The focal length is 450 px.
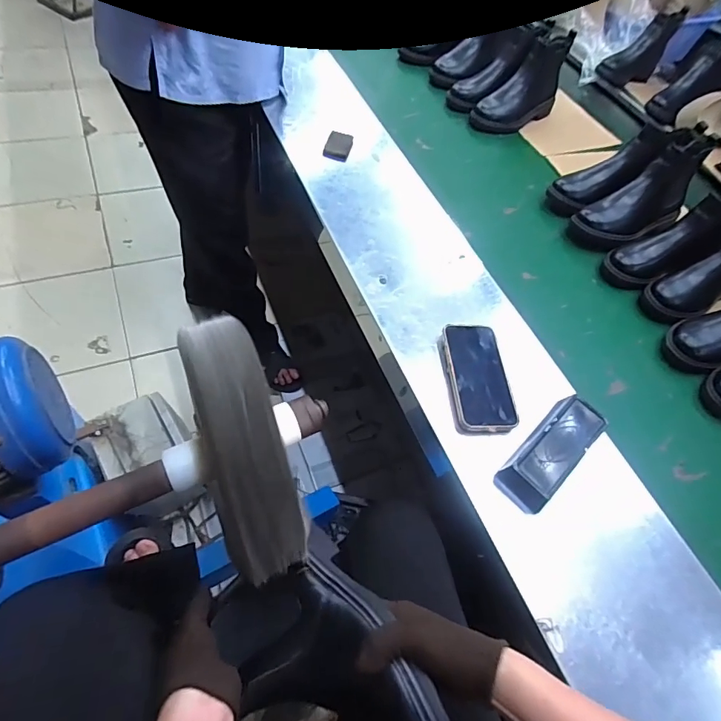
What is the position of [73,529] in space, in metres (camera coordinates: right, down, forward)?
(-0.256, 0.151, 0.401)

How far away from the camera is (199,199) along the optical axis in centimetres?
101.0

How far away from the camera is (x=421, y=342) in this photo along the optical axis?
2.158 feet

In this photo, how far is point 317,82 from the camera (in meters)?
1.004

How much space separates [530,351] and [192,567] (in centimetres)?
62.1

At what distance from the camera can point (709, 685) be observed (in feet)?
1.513

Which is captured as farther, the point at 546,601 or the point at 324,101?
the point at 324,101

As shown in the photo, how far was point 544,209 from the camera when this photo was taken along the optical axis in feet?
2.971

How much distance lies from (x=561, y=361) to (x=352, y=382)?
828 mm

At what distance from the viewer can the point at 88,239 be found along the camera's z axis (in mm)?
1676

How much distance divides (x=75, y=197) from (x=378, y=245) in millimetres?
1634

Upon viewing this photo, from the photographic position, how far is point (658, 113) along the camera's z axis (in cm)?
110.8

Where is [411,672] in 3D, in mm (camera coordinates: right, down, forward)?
(40, 247, 356)

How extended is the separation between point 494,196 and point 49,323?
1379 millimetres

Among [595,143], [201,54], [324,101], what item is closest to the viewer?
[201,54]

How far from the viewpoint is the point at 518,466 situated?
538 millimetres

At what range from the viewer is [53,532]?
1.298 feet

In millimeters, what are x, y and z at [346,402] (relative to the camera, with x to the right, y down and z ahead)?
(-45, 137, 1470)

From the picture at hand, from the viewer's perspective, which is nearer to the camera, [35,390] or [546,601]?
[546,601]

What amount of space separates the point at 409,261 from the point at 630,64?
0.984 meters

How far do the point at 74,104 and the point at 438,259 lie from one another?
2.270 m

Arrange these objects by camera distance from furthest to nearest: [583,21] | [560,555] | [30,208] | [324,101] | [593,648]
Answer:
[30,208], [583,21], [324,101], [560,555], [593,648]
